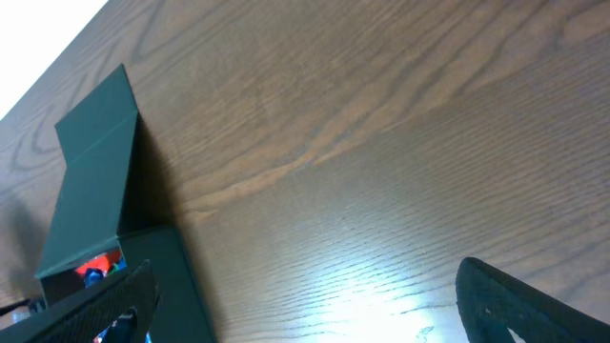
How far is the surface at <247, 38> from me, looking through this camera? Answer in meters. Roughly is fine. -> 0.35
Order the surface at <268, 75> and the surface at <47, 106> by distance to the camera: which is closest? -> surface at <268, 75>
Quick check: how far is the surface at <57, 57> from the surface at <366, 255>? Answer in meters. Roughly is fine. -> 0.59
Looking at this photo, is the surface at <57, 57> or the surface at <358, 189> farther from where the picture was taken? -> surface at <57, 57>
